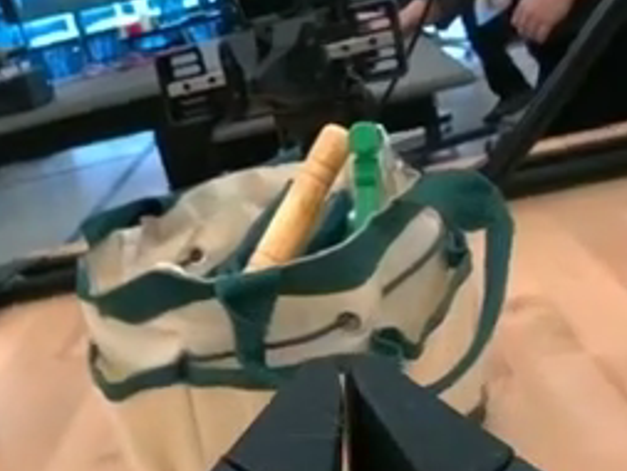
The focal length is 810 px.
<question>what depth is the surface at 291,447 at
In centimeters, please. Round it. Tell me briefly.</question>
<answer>The camera sees the surface at 291,447 at a depth of 8 centimeters.</answer>
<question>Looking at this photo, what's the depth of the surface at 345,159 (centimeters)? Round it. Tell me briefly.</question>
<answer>The surface at 345,159 appears at a camera distance of 36 centimeters.</answer>
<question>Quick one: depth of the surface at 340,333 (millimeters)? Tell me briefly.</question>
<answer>From the lens, the surface at 340,333 is about 328 millimeters away.</answer>
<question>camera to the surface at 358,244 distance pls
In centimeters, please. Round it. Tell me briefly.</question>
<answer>The surface at 358,244 has a depth from the camera of 32 centimeters.</answer>
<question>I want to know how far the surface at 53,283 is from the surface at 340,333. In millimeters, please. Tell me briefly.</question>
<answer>Between the surface at 53,283 and the surface at 340,333, the distance is 519 millimeters.</answer>
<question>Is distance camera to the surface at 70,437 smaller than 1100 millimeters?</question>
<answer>Yes</answer>
